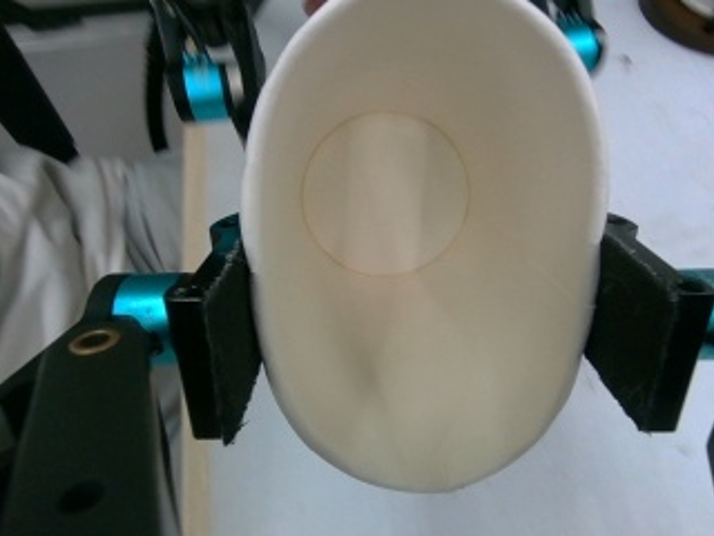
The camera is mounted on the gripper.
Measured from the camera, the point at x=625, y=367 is 8.1 centimeters away.
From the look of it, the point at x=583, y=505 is 18.1 centimeters from the camera.
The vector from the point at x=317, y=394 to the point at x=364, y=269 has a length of 6.4 centimeters.
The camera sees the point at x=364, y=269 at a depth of 15.3 centimeters.
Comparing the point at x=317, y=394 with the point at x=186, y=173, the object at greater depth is the point at x=186, y=173.
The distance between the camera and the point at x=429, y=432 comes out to 9.8 centimeters.
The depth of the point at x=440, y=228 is 14.7 centimeters.
